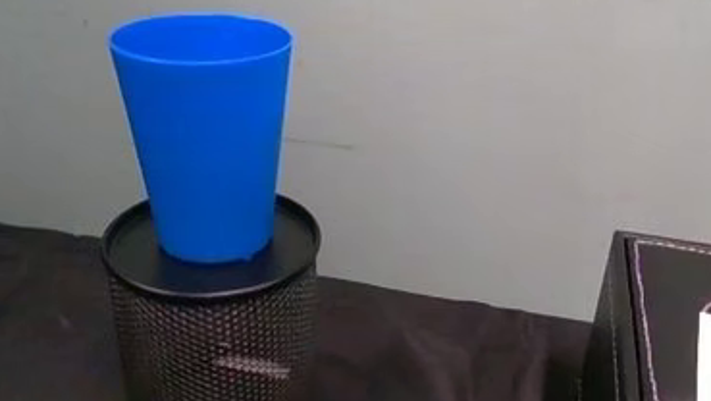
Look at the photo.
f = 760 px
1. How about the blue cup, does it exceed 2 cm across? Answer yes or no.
Yes.
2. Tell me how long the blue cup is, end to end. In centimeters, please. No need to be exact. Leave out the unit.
10
